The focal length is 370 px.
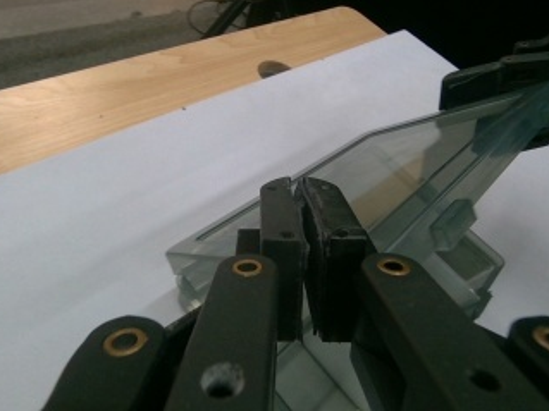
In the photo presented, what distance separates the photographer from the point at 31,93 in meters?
0.311

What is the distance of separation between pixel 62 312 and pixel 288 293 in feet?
0.589

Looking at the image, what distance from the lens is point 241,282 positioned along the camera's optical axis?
69mm

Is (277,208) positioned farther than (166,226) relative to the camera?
No

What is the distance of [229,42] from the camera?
0.443 m

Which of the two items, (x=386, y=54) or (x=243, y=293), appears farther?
(x=386, y=54)

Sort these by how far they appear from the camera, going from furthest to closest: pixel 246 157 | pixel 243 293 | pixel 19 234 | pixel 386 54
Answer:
pixel 386 54 → pixel 246 157 → pixel 19 234 → pixel 243 293

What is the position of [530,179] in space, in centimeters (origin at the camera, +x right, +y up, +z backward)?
(28.0, 2.8, -41.8)

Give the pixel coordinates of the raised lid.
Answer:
[419,160]

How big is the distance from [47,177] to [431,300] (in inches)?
10.33

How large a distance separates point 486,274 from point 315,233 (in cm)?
22.7

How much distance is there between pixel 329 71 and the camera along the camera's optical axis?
429mm

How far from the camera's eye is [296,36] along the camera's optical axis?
19.44 inches

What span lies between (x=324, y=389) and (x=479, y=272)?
5.28 inches

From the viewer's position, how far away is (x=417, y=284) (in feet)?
0.227

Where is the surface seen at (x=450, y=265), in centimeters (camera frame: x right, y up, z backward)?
(12.2, -4.2, -26.4)

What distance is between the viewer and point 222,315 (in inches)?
2.40

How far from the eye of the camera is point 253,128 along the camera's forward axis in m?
0.339
